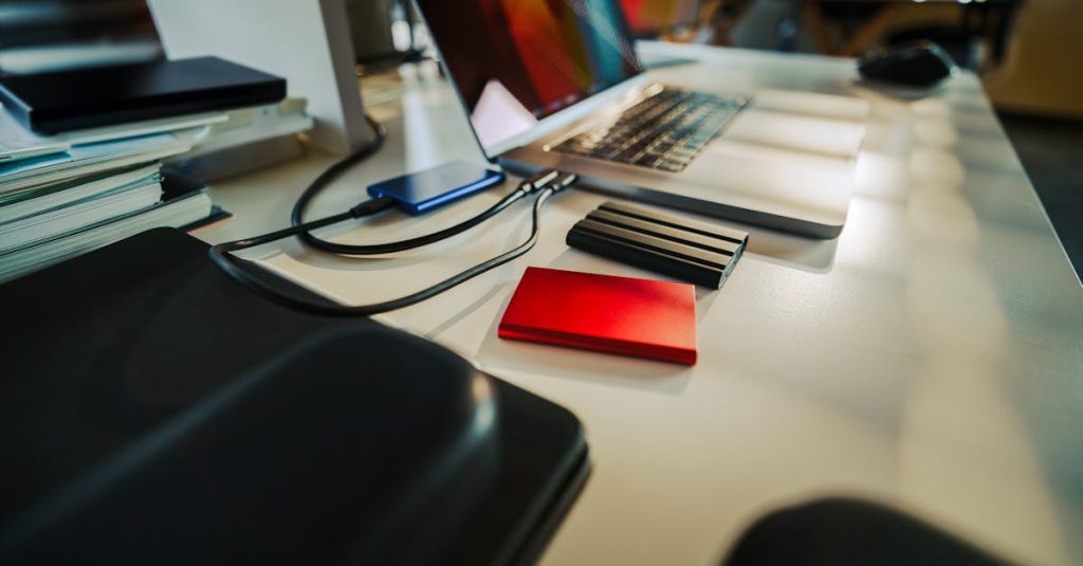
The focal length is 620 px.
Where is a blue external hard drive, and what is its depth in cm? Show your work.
Position in the image: (436, 185)
Edges: (369, 195), (502, 174)
Apparent size = √((502 − 369)² + (195 − 174)²) = 135 px
Real size ≈ 7.8 cm
Distance = focal length × real size / apparent size = 620 × 7.8 / 135 = 35.8 cm
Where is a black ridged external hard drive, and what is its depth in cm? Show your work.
Position in the image: (660, 243)
Edges: (569, 230), (737, 258)
Apparent size = √((737 − 569)² + (258 − 230)²) = 170 px
Real size ≈ 8.2 cm
Distance = focal length × real size / apparent size = 620 × 8.2 / 170 = 29.9 cm
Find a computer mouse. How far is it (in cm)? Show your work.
Position in the image: (907, 64)
Edges: (858, 67), (953, 62)
Apparent size = √((953 − 858)² + (67 − 62)²) = 95 px
Real size ≈ 9.9 cm
Distance = focal length × real size / apparent size = 620 × 9.9 / 95 = 64.6 cm
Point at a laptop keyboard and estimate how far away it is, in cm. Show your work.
Position in the image: (658, 129)
Edges: (557, 150), (747, 103)
Apparent size = √((747 − 557)² + (150 − 103)²) = 196 px
Real size ≈ 13.3 cm
Distance = focal length × real size / apparent size = 620 × 13.3 / 196 = 42.1 cm
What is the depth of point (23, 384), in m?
0.207
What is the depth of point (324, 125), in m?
0.423
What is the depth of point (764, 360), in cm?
23.8
